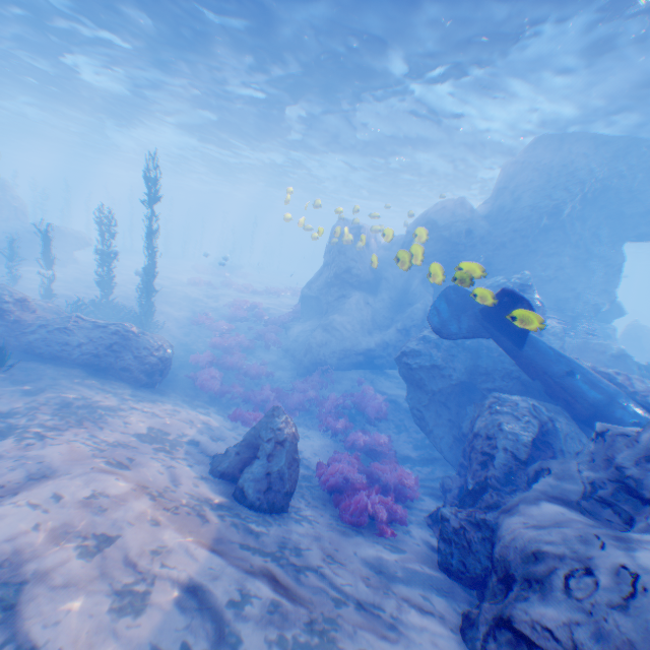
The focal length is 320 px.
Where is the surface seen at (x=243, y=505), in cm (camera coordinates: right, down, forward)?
(-161, 355, 640)

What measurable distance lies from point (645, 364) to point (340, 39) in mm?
19309

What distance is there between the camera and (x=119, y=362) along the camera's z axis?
1123 centimetres

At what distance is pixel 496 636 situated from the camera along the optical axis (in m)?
4.04

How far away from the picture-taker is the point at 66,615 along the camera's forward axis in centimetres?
300

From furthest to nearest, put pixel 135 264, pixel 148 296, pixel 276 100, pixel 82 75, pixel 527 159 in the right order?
pixel 135 264, pixel 82 75, pixel 276 100, pixel 527 159, pixel 148 296

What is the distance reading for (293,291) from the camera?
101 feet

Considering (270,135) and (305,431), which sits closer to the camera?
(305,431)

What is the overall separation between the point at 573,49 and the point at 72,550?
59.5ft

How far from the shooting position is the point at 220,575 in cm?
398

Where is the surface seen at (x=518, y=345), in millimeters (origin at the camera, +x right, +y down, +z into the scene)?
(5665, 610, 9516)

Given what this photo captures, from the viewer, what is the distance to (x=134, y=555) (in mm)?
3840

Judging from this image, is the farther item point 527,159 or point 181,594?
point 527,159

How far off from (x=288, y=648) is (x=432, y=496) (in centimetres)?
744

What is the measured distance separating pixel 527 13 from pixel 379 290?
39.3 feet

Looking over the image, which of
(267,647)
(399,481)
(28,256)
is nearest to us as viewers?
(267,647)

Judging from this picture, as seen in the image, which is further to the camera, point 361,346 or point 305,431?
point 361,346

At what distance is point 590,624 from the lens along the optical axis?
3.51 m

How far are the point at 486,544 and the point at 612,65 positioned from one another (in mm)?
16216

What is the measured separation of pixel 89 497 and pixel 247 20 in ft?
53.5

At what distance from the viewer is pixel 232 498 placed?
655 centimetres

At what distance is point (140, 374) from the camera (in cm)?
1151

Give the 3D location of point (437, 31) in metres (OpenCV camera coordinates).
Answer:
(3.95, -10.33, 11.45)
